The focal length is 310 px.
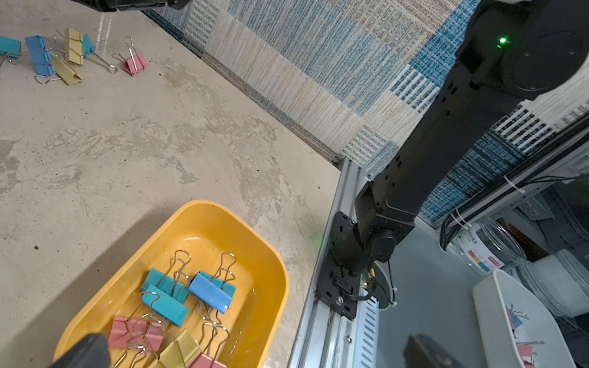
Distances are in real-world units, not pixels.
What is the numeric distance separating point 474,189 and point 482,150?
0.092 metres

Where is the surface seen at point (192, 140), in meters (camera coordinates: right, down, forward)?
(-0.184, -0.073, 0.532)

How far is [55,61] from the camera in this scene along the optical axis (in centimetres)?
44.2

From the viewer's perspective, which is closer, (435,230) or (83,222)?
(83,222)

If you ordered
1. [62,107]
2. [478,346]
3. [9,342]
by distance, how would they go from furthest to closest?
[478,346] > [62,107] > [9,342]

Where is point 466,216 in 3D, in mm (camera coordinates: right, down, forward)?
(386, 67, 761)

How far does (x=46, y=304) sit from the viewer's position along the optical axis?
0.282 meters

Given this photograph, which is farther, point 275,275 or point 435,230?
point 435,230

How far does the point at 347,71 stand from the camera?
69.0 centimetres

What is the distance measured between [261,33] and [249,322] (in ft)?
1.893

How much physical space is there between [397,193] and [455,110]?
124mm

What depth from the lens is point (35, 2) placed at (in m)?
0.503

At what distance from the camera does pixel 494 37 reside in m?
0.324

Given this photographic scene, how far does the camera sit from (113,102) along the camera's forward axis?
1.568ft

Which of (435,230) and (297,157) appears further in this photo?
(435,230)

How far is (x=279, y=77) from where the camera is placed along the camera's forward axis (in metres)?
0.739

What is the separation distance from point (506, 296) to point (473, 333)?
0.126 meters

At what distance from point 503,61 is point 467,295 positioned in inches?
21.49

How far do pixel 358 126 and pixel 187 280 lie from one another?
52.1cm

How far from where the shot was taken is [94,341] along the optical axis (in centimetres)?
8.3

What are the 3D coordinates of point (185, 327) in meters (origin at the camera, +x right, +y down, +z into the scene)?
(-0.125, 0.152, 0.346)

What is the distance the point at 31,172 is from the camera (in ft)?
1.118

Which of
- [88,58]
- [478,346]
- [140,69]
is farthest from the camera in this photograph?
[478,346]
